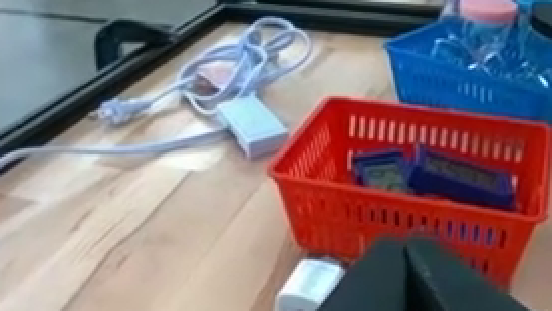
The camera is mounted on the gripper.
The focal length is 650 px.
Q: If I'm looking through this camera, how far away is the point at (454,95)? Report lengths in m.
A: That's 0.501 m.
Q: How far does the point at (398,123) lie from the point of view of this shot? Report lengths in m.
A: It's roughly 0.437 m from the lens.
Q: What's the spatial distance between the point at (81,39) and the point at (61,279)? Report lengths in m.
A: My estimate is 3.232 m.
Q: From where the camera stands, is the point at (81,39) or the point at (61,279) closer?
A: Should be the point at (61,279).
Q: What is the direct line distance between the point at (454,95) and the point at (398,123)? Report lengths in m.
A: Around 0.090 m, point to point.
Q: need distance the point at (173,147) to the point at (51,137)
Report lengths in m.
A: Around 0.101 m, point to point.
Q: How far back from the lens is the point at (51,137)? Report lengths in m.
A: Roughly 0.536 m.
